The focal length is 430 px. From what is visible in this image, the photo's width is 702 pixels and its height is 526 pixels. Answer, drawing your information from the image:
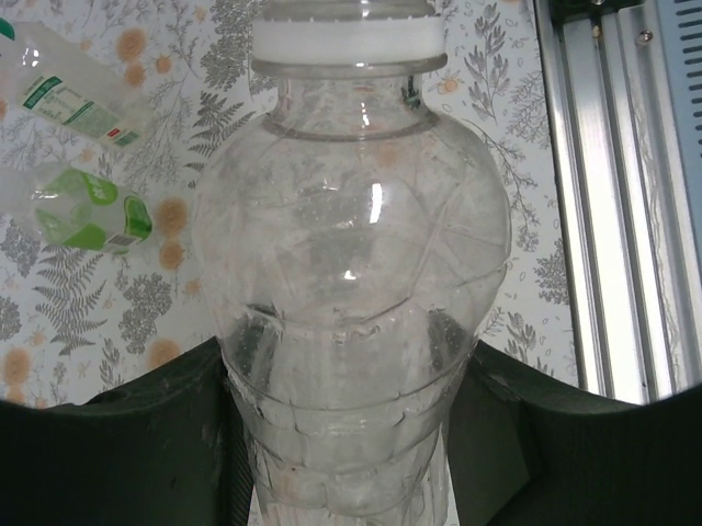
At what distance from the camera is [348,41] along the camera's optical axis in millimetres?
59

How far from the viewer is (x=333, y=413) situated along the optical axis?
0.069 meters

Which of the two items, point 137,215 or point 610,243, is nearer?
point 610,243

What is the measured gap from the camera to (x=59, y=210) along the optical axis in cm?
33.9

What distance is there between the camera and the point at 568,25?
1.216ft

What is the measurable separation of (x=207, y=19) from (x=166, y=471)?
1.693 ft

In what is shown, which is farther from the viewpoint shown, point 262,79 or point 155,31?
point 155,31

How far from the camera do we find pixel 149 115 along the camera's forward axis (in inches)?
18.22

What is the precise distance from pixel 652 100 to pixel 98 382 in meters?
0.582

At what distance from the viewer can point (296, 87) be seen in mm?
65

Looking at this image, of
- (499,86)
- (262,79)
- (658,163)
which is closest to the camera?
(658,163)

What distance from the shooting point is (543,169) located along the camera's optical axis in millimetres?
361

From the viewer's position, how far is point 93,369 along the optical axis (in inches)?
17.82

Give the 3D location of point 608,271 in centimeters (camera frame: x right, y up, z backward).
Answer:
(20.9, -0.6, -34.0)

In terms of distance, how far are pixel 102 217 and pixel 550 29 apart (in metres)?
0.424

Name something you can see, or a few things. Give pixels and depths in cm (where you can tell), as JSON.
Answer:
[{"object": "white band", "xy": [349, 45]}, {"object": "labelled bottle", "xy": [77, 99], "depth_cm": 38.0}]

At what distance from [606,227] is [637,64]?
140 mm

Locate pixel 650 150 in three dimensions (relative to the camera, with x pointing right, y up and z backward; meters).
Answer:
(0.245, 0.091, -0.342)
